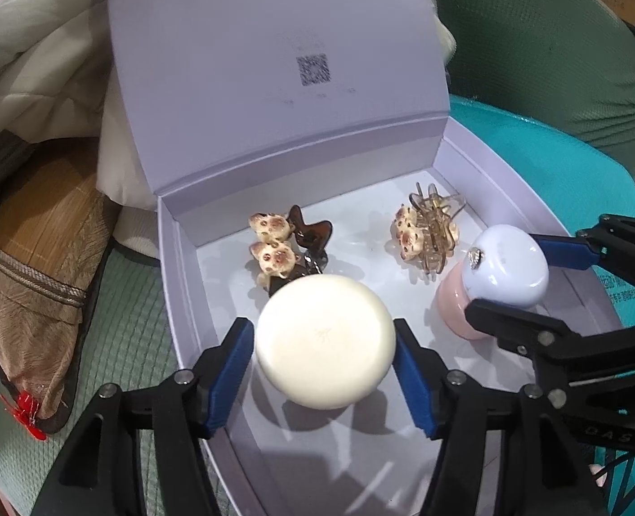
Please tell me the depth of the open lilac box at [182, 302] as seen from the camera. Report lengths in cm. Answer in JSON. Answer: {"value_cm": 11.9}
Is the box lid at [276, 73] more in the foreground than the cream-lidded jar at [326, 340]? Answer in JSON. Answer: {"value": false}
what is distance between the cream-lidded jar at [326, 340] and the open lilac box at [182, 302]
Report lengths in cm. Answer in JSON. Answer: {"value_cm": 7.5}
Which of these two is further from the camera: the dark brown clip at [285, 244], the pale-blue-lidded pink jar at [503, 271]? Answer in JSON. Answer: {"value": "dark brown clip"}
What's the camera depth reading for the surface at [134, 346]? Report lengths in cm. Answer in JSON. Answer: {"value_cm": 14.9}
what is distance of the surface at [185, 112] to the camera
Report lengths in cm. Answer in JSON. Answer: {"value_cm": 12.2}
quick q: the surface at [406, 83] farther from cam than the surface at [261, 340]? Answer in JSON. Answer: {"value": true}
